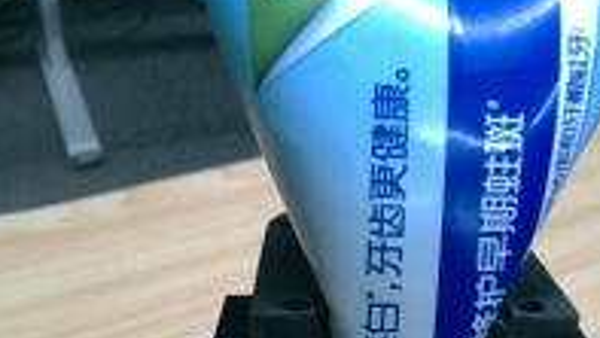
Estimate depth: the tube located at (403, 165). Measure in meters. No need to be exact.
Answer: 0.07m.
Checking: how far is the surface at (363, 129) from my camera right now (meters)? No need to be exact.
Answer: 0.07m.
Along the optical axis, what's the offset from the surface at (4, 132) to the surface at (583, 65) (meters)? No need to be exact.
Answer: -1.41m.
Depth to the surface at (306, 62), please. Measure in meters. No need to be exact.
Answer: 0.07m.
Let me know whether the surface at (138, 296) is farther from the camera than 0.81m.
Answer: No.
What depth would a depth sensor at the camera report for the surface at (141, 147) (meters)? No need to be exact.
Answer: 1.50m.
